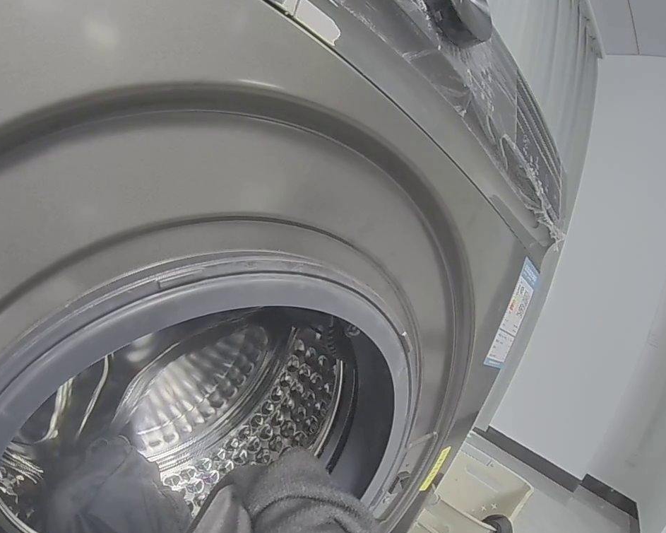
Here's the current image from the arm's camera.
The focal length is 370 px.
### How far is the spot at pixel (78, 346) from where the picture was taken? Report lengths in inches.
4.3 in

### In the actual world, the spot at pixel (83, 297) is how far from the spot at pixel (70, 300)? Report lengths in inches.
0.2 in

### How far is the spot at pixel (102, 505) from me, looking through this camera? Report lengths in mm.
263 mm

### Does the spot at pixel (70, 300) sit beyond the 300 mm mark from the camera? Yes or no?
no

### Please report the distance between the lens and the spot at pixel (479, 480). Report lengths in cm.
83.7 cm

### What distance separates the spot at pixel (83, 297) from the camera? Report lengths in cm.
11.2 cm

